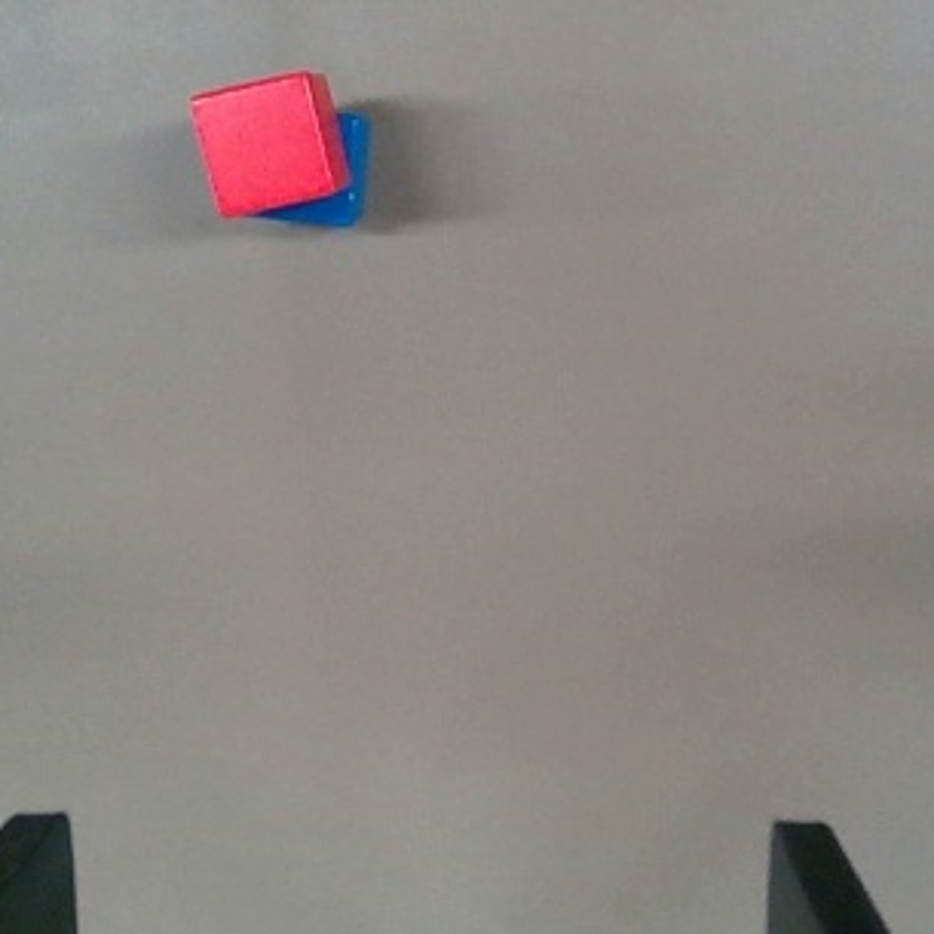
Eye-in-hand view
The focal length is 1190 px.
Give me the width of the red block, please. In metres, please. About 0.056m
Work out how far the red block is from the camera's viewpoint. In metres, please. About 0.476m
